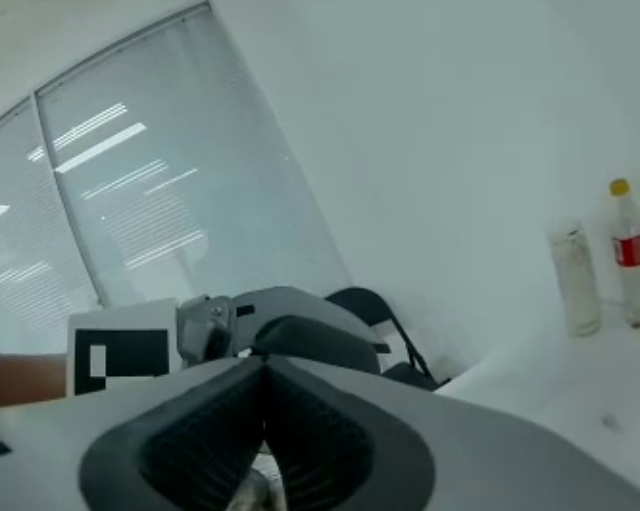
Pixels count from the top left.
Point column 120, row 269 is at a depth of 1.16 m.
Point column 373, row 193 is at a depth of 1.24 m.
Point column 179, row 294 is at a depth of 1.22 m.
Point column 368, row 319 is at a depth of 1.24 m.
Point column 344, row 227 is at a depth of 1.29 m.
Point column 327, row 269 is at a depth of 1.32 m.
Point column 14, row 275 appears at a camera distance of 1.04 m.
